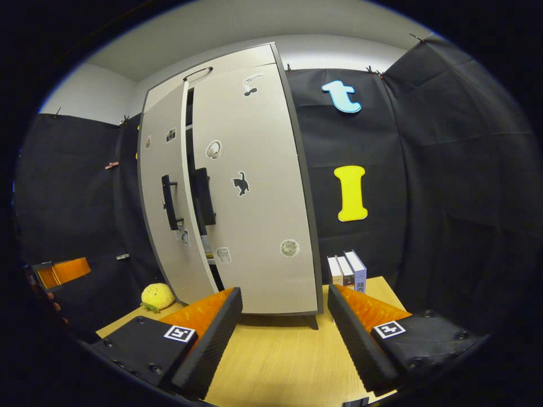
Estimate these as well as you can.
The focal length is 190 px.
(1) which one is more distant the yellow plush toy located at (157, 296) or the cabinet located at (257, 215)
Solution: The yellow plush toy, I'd say.
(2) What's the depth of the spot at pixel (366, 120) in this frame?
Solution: About 32.4in.
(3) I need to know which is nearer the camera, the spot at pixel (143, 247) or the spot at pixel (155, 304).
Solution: Pretty sure it's the spot at pixel (155, 304).
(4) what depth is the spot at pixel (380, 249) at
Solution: Close to 34.7in.
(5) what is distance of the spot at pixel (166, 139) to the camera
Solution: It's about 16.0in away.
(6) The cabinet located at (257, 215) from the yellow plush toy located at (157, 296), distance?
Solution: Close to 30.2in.
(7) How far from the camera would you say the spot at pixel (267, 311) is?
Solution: Around 18.2in.
